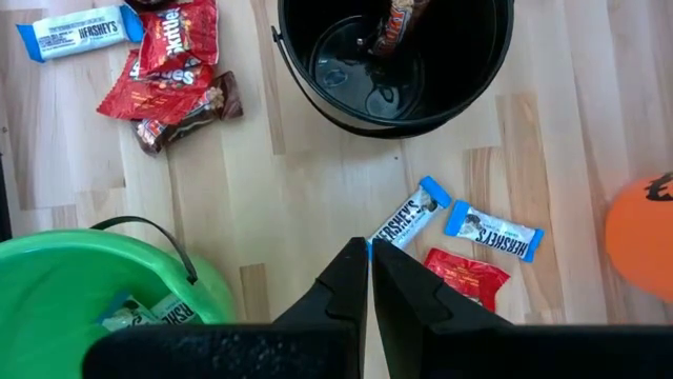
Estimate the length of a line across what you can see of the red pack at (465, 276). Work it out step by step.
True size: about 7.7 cm
Endpoints: (425, 258), (498, 291)
Apparent size = sqrt((498 - 425)^2 + (291 - 258)^2) = 80 px
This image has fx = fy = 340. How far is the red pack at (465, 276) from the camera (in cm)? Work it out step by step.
Distance = focal length * true size / apparent size = 340 * 7.7 / 80 = 32.7 cm
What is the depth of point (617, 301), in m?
0.342
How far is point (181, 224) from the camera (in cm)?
30.2
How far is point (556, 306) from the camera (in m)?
0.335
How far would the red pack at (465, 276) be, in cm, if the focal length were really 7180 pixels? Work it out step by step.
Distance = focal length * true size / apparent size = 7180 * 7.7 / 80 = 691.1 cm
